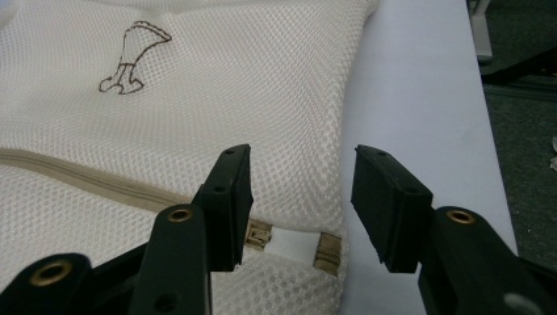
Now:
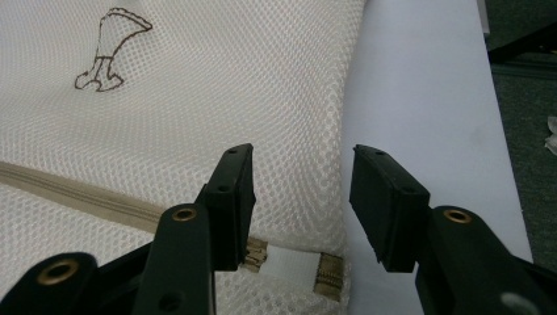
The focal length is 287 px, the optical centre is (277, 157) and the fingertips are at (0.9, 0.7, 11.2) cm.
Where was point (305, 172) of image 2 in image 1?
[308, 162]
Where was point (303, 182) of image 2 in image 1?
[306, 171]
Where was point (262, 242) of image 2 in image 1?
[267, 224]
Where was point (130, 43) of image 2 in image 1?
[151, 52]
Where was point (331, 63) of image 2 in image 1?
[333, 68]
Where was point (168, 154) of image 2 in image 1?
[183, 147]
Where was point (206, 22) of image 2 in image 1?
[221, 35]
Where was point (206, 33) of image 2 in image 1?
[221, 44]
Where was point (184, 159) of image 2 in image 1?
[198, 151]
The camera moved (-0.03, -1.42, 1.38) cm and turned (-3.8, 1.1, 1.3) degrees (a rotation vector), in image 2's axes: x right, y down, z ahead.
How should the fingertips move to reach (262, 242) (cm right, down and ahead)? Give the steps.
Match in image 1: (267, 224)
Lens distortion: small
With the camera's turn undone = (267, 224) rotated by (3.8, -1.1, -1.3) degrees = (263, 205)
Disparity in y = 205 - 242 = -37 px
Pixels from centre = 205 - 157 = 48 px
Depth = (focal length * move down - pixels from centre * move ahead) / disparity = (287 * (-1.42) - 48 * 1.38) / (-37) = (-407.54 - 66.24) / (-37) = -473.78 / (-37) = 12.8 cm
Right of the camera = (x - centre x) * depth / focal length = (262 - 277) * 12.8 / 287 = -0.7 cm
Down from the camera = (y - centre y) * depth / focal length = (242 - 157) * 12.8 / 287 = 3.8 cm
Offset = (right, down, depth) - fingertips = (-0.7, 3.8, 12.8) - (0.9, 0.7, 11.2) = (-1.6, 3.1, 1.6) cm
Between the fingers? no
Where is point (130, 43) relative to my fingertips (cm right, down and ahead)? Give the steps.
Match in image 1: (151, 52)
Lens distortion: small
With the camera's turn undone = (151, 52) rotated by (3.8, -1.1, -1.3) degrees = (138, 32)
Disparity in y = 32 - 43 = -11 px
Pixels from centre = 32 - 157 = -125 px
Depth = (focal length * move down - pixels from centre * move ahead) / disparity = (287 * (-1.42) - (-125) * 1.38) / (-11) = (-407.54 - (-172.5)) / (-11) = -235.04 / (-11) = 21.4 cm
Right of the camera ≈ -11.1 cm
Down from the camera ≈ -8.6 cm
Offset = (right, down, depth) - fingertips = (-11.1, -8.6, 21.4) - (0.9, 0.7, 11.2) = (-12.0, -9.3, 10.2) cm
Between the fingers? no
